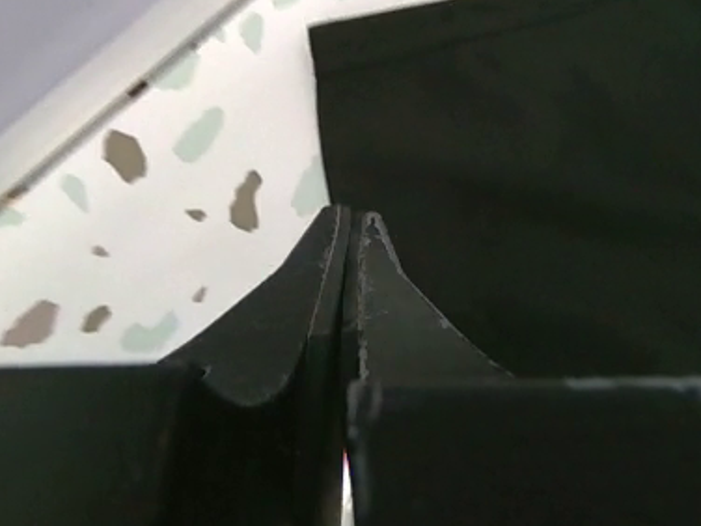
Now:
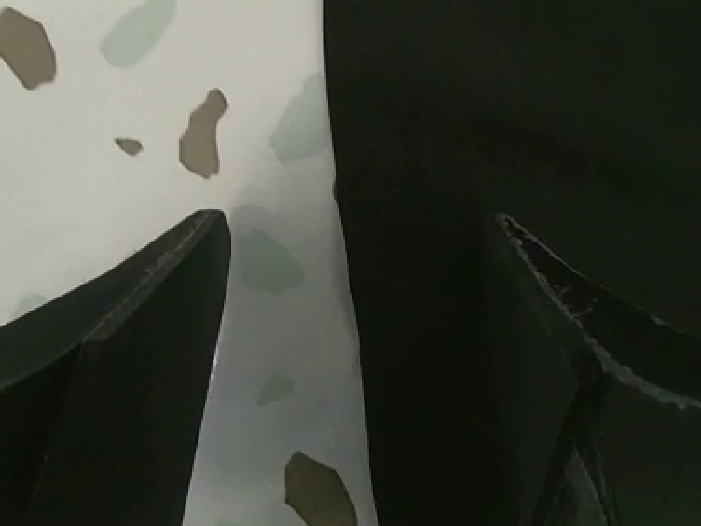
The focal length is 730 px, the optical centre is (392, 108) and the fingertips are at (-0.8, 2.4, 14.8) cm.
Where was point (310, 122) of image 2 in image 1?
[316, 187]
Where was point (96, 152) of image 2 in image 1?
[174, 221]
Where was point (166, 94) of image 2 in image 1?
[220, 177]
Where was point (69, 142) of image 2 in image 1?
[157, 216]
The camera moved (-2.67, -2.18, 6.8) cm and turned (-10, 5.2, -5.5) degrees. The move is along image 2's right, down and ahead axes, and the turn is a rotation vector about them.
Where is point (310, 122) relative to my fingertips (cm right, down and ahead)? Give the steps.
Same point in image 1: (316, 187)
Lens distortion: small
Corrected for the turn = (316, 187) rotated by (10, -5.2, 5.5) degrees = (247, 49)
Shift in y = 49 − 122 = -73 px
Pixels from centre = 49 − 108 = -59 px
Depth = (focal length × move down − pixels from centre × move ahead) ÷ shift = (730 × (-2.18) − (-59) × 6.8) ÷ (-73) = (-1591.4 − (-401.2)) ÷ (-73) = -1190.2 ÷ (-73) = 16.3 cm
Right of the camera = (x − centre x) × depth ÷ focal length = (310 − 392) × 16.3 ÷ 730 = -1.8 cm
Down from the camera = (y − centre y) × depth ÷ focal length = (122 − 108) × 16.3 ÷ 730 = 0.3 cm
Offset = (right, down, depth) − fingertips = (-1.8, 0.3, 16.3) − (-0.8, 2.4, 14.8) = (-1.0, -2.1, 1.5) cm
Between the fingers? no
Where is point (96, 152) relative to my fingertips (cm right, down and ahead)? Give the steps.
Same point in image 1: (174, 221)
Lens distortion: small
Corrected for the turn = (174, 221) rotated by (10, -5.2, 5.5) degrees = (98, 69)
Shift in y = 69 − 152 = -83 px
Pixels from centre = 69 − 108 = -39 px
Depth = (focal length × move down − pixels from centre × move ahead) ÷ shift = (730 × (-2.18) − (-39) × 6.8) ÷ (-83) = (-1591.4 − (-265.2)) ÷ (-83) = -1326.2 ÷ (-83) = 16.0 cm
Right of the camera = (x − centre x) × depth ÷ focal length = (96 − 392) × 16.0 ÷ 730 = -6.5 cm
Down from the camera = (y − centre y) × depth ÷ focal length = (152 − 108) × 16.0 ÷ 730 = 1.0 cm
Offset = (right, down, depth) − fingertips = (-6.5, 1.0, 16.0) − (-0.8, 2.4, 14.8) = (-5.7, -1.4, 1.2) cm
Between the fingers? no
